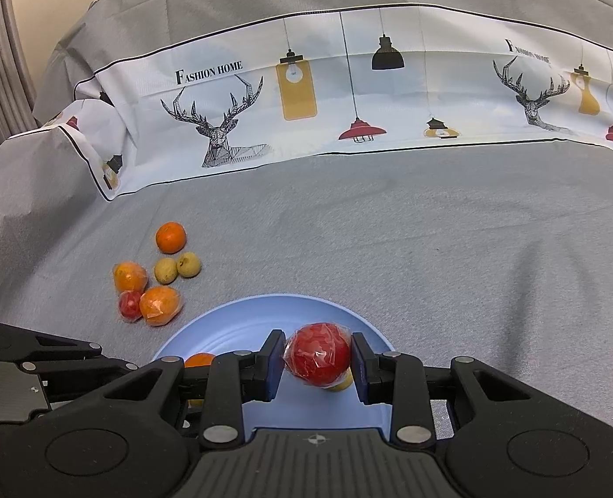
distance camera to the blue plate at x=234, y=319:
26 centimetres
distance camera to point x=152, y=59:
50 centimetres
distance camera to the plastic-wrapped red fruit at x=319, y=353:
13 centimetres
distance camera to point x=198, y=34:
49 centimetres
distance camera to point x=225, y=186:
47 centimetres
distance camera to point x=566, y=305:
23 centimetres
